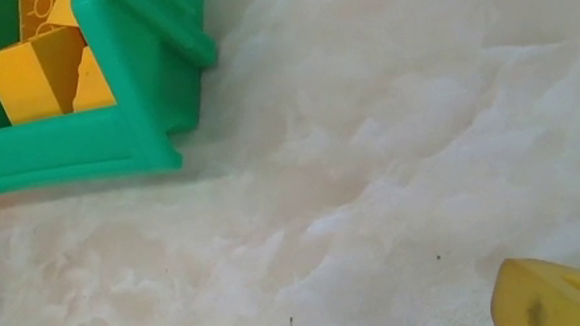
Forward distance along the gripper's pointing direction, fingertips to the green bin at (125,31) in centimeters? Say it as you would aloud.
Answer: ten centimetres
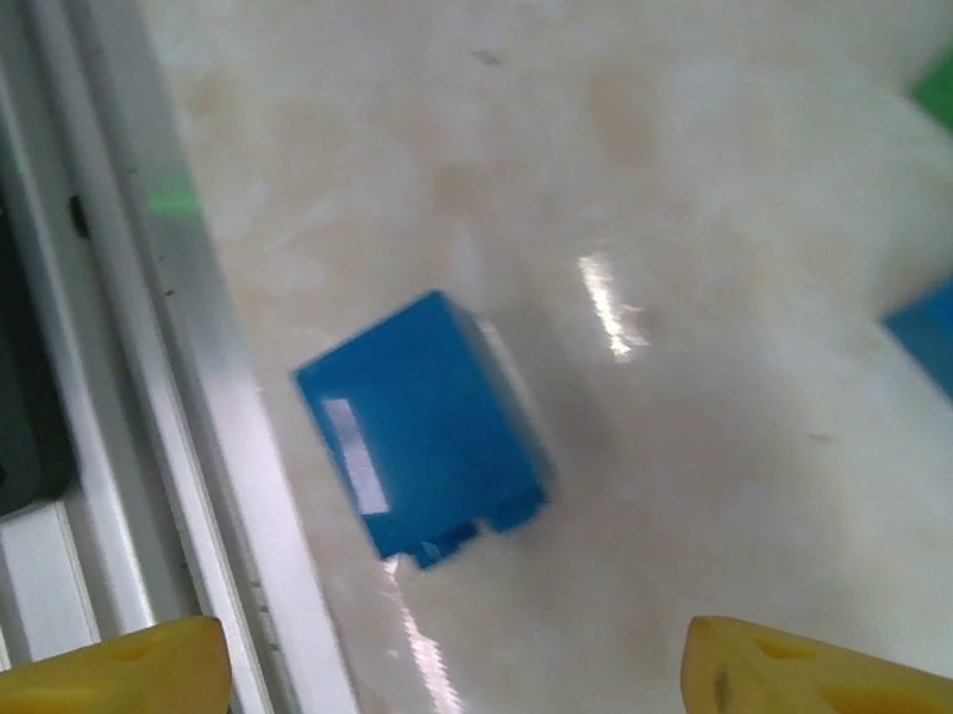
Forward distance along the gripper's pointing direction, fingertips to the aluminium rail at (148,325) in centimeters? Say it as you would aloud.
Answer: nine centimetres
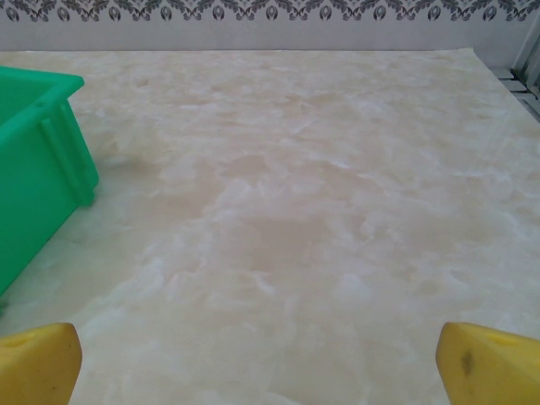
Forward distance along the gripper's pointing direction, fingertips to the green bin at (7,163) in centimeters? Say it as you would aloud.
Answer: ten centimetres
